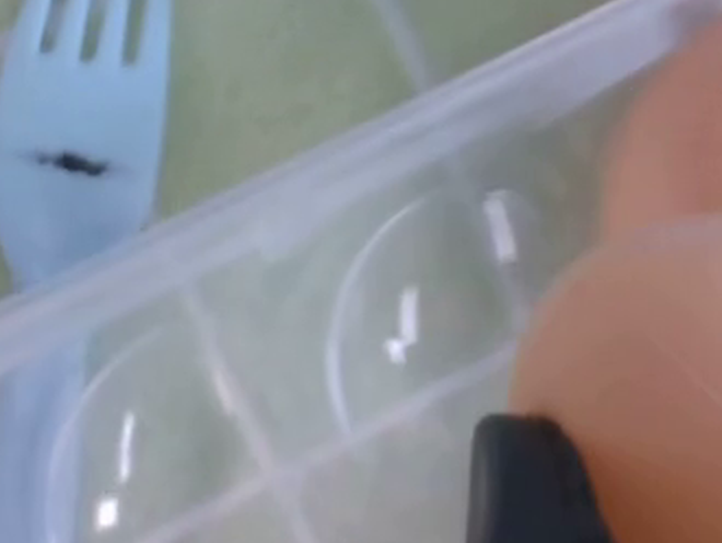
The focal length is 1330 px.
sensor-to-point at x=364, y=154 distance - 20.4 centimeters.
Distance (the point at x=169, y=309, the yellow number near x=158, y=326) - Not in the image.
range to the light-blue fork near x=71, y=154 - 19.4 centimeters.
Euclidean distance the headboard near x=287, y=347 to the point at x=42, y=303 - No headboard in view.
